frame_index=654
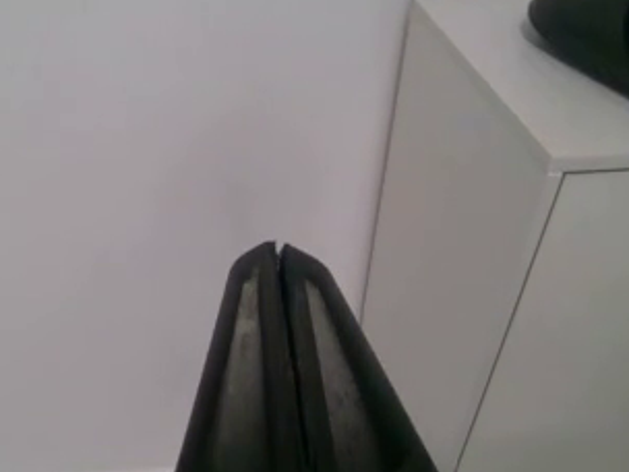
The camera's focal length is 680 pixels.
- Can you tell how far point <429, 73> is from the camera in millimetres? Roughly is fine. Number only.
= 560
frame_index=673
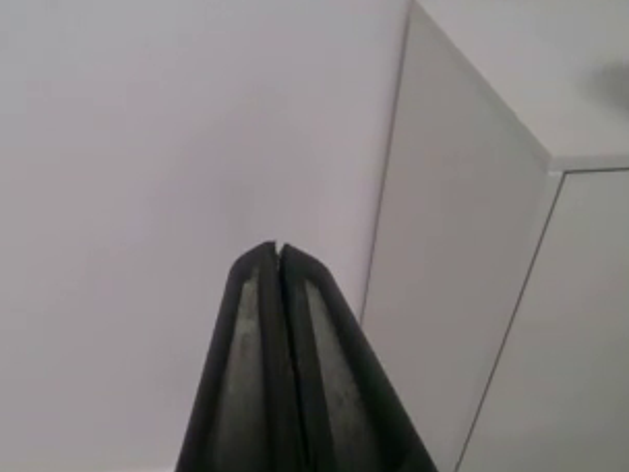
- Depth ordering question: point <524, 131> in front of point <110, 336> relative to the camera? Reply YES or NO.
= YES.
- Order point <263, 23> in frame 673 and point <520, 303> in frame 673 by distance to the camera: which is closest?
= point <520, 303> in frame 673
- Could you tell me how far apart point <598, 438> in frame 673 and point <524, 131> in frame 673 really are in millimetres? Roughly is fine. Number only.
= 278
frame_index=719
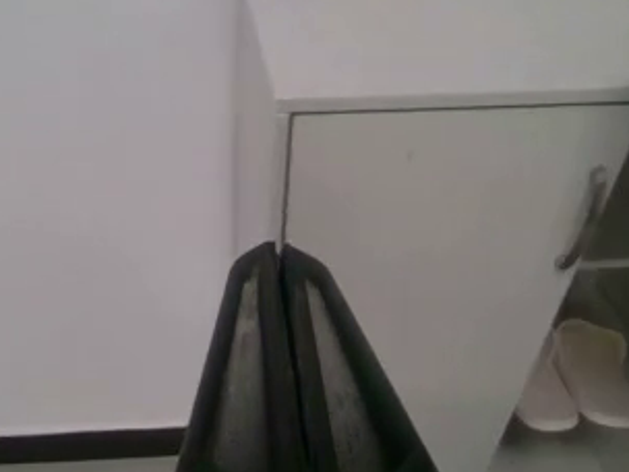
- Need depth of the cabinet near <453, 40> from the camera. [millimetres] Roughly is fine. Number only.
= 511
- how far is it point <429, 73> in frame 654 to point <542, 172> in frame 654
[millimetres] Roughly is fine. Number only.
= 194
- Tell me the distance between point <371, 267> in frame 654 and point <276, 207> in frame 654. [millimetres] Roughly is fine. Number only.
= 127
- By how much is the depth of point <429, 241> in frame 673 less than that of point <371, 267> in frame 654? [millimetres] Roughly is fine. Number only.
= 166
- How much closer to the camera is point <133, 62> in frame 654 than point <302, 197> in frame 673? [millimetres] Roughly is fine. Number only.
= 117
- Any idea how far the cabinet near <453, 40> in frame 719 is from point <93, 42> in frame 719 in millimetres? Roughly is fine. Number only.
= 348
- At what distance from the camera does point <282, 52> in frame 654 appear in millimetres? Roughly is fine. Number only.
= 605
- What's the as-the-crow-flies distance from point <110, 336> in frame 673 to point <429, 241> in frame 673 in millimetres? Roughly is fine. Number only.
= 394
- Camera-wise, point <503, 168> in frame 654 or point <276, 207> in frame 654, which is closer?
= point <503, 168> in frame 654
